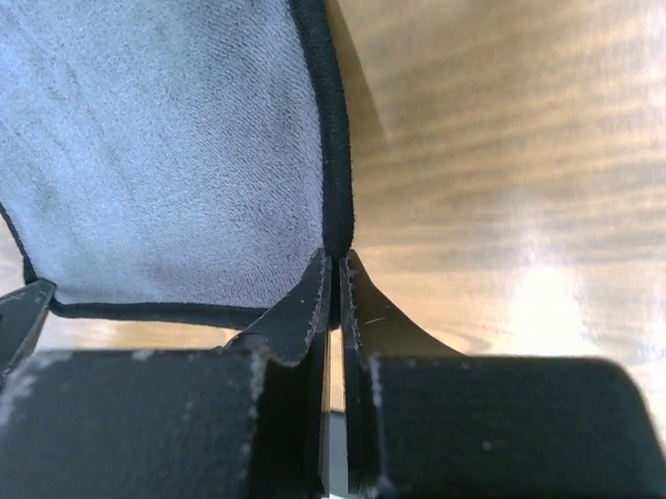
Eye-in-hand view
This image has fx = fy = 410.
**Question:** the depth at point (197, 250)?
**Answer:** 23.2 cm.

**Question:** Could you figure out which of point (73, 85) and point (354, 33) is farther away?
**Answer:** Point (73, 85).

**Question:** In this photo, does point (56, 273) lie less than 44 cm from the point the shot was taken from? Return a boolean.
**Answer:** True

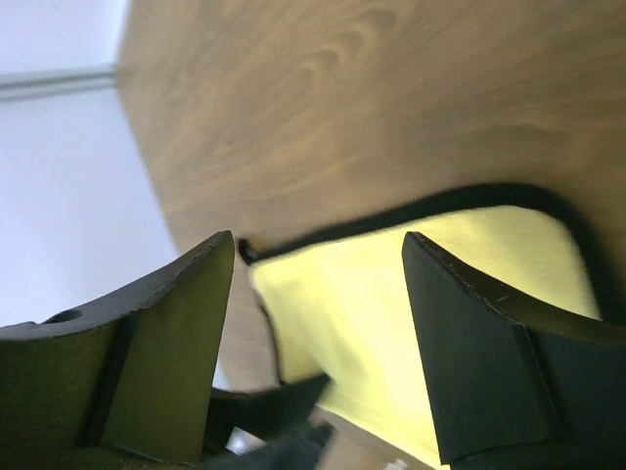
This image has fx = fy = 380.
**Question:** the depth at point (340, 311)?
**Answer:** 28.2 cm.

**Question:** Could you figure out which of point (125, 382) and point (266, 356) is farther away?
**Answer:** Point (266, 356).

**Question:** In this photo, does point (121, 373) lie less than 4 cm from the point the shot was taken from? Return a boolean.
**Answer:** False

